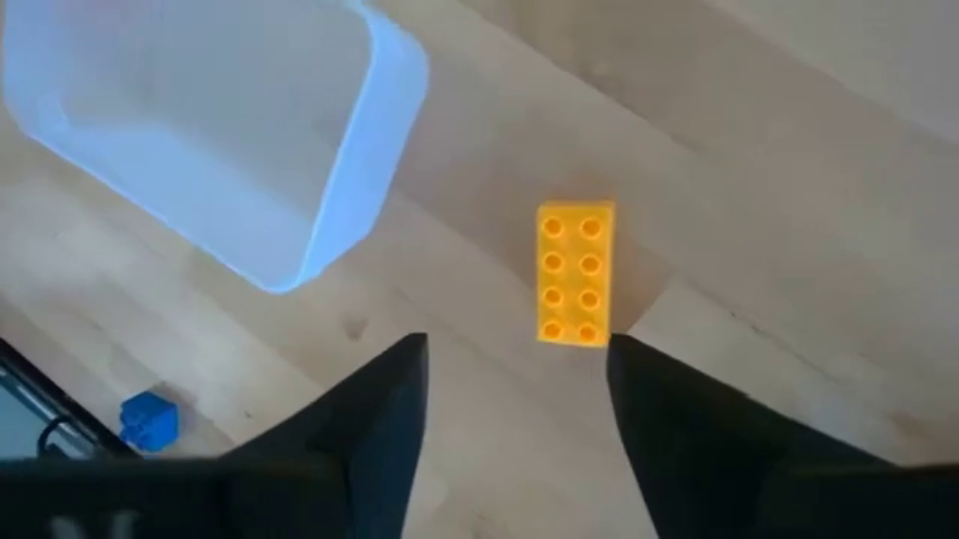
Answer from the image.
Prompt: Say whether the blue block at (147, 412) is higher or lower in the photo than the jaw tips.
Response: Lower.

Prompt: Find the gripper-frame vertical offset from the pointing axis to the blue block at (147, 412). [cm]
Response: 16.9cm down.

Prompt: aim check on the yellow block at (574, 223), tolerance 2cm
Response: Nope.

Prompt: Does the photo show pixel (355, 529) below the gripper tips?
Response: Yep.

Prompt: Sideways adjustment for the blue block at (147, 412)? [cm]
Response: 25.7cm left.

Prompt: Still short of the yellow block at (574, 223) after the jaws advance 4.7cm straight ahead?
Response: Yep.

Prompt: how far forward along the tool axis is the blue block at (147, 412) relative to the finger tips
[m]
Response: About 0.202m.

